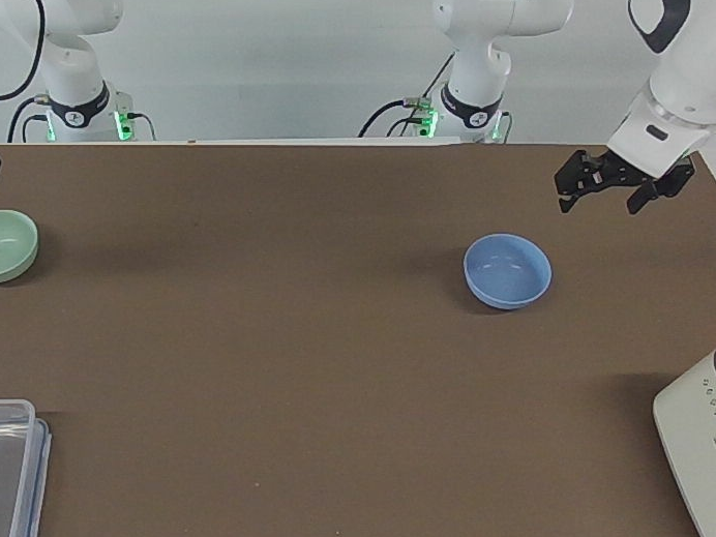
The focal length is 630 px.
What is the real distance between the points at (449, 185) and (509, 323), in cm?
30.7
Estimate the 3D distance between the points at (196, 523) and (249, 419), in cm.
15.8
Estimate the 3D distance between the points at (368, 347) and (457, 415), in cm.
16.5
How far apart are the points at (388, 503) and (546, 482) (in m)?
0.223
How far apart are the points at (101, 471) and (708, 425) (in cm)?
79.4
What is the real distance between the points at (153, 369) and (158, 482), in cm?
17.2
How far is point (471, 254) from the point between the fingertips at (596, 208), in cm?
24.2
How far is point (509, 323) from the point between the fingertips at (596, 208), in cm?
24.8
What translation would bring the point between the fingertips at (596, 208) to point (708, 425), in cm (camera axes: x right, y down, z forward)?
12.0, 27.9, -4.2
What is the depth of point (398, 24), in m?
1.754
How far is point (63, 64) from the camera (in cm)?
119.5
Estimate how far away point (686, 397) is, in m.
0.852
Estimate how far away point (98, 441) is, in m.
0.897
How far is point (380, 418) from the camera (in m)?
0.925
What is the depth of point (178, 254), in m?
1.093
